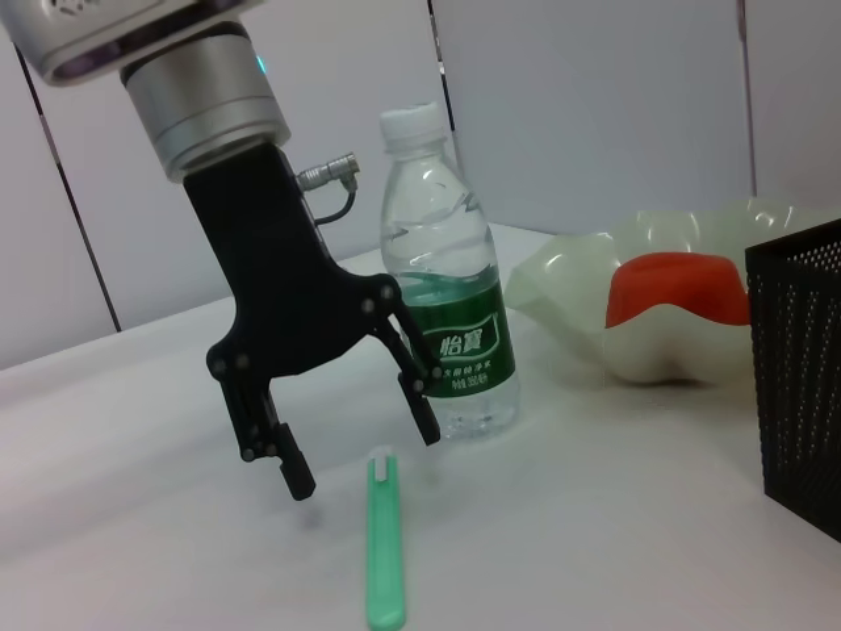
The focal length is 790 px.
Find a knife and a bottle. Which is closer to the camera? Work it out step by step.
Knife: pixel (381, 546), depth ≈ 34.8 cm
Bottle: pixel (448, 301), depth ≈ 40.7 cm
Comparison: 34.8 < 40.7
Closer to the camera: knife
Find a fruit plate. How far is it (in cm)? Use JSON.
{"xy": [577, 284], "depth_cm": 55.8}
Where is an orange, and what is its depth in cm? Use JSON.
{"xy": [677, 289], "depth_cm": 42.2}
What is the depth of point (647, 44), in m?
0.611
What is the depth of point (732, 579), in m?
0.299
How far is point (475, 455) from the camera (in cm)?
42.0
